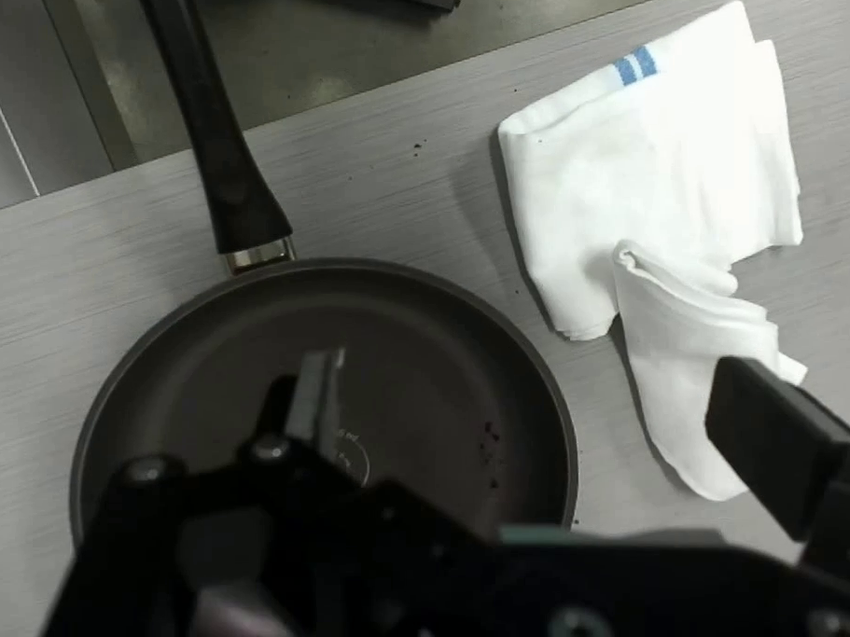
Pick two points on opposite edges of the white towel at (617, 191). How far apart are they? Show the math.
True span ≈ 19.5 cm
Endpoints: (520, 237), (785, 113)
Span in pixels = √((785 - 520)² + (237 - 113)²) = 293 px
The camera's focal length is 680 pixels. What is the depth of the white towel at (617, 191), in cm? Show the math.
Distance from the camera = focal length · true span / span in pixels = 680 · 19.5 / 293 = 45.3 cm
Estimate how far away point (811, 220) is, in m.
0.488
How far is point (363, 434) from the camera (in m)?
0.480
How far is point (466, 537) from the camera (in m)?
0.088
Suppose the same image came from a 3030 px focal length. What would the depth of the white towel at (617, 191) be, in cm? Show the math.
Distance from the camera = focal length · true span / span in pixels = 3030 · 19.5 / 293 = 201.7 cm
